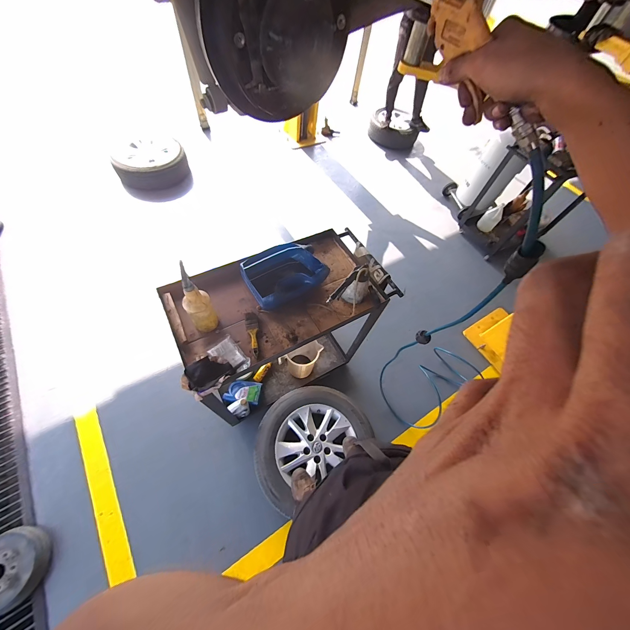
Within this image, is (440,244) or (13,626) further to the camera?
(440,244)

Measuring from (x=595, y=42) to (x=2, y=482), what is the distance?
3.70 meters

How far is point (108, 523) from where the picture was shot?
124.6 cm

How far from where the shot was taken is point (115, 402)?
148.1 cm

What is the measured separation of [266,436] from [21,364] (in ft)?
5.30

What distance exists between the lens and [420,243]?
244.4cm

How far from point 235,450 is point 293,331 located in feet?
2.97

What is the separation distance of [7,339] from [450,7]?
2.66m

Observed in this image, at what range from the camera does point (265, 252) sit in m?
1.12

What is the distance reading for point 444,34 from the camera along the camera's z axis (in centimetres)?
30.9

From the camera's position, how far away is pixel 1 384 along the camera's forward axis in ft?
5.17

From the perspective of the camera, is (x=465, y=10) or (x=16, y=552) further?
(x=16, y=552)

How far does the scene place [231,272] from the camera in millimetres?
1091

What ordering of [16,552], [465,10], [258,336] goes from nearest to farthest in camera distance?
[465,10], [258,336], [16,552]

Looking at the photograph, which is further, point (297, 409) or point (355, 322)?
point (355, 322)

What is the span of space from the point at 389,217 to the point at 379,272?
5.285ft

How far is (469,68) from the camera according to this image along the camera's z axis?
11.37 inches

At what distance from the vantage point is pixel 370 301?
43.97 inches

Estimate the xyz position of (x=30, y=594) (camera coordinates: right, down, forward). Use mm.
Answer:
(-1129, 1107, 1067)

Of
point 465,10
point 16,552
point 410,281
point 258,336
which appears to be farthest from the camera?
point 410,281

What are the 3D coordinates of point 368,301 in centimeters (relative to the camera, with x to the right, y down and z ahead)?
(22.2, -5.8, 111.7)

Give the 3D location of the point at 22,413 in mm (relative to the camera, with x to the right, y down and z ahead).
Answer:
(-1589, 534, 1462)

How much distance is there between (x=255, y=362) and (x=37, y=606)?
1329mm
